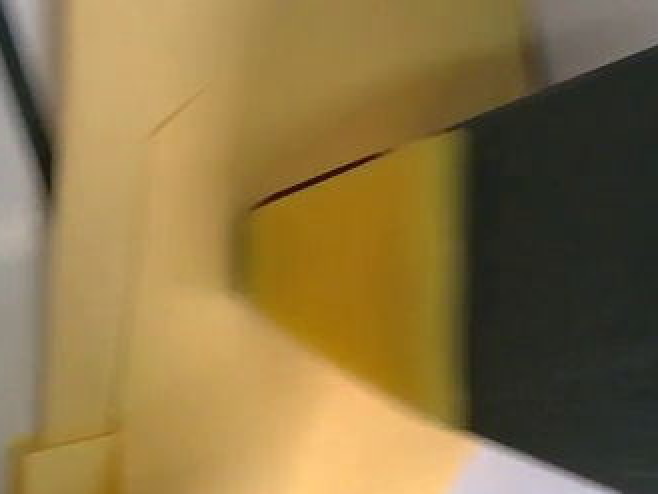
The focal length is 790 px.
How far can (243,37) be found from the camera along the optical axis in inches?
4.79

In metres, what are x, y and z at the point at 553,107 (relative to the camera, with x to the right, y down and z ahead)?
(0.025, -0.016, 0.088)

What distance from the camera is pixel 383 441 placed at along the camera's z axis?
0.451 ft

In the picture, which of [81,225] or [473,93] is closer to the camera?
[81,225]

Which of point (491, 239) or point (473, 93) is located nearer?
point (491, 239)

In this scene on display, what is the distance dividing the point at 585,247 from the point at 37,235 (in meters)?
0.069

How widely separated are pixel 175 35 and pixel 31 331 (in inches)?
1.80

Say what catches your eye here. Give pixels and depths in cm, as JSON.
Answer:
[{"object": "layered paper", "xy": [233, 93], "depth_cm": 12.1}]

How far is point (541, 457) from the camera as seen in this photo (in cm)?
9.1

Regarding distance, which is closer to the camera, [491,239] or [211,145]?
[491,239]

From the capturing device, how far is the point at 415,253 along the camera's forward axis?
93 mm

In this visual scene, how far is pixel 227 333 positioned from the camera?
0.393ft

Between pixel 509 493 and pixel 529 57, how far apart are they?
89 mm

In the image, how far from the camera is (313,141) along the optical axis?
12.9 cm

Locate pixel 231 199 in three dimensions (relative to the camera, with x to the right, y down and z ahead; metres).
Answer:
(-0.015, -0.007, 0.120)

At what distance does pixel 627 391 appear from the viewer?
88 mm

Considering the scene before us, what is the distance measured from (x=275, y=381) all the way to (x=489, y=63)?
7.5 cm

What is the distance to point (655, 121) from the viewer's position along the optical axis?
0.087 m
